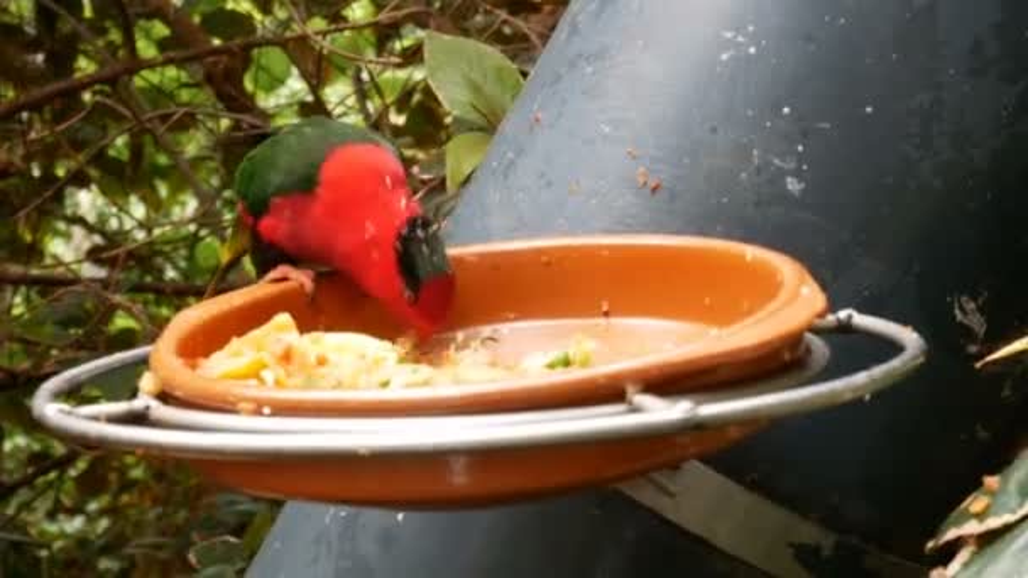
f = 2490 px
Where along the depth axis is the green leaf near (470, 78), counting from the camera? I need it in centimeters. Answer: approx. 127.8 cm
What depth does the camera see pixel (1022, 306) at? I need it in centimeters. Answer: approx. 103.4 cm
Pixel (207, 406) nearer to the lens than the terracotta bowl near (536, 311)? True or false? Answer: true
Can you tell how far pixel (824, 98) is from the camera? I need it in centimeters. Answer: approx. 101.1 cm
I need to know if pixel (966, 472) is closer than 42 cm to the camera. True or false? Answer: false
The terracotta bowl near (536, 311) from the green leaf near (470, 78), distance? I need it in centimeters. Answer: approx. 30.5 cm
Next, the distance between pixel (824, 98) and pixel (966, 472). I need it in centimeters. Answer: approx. 16.6 cm
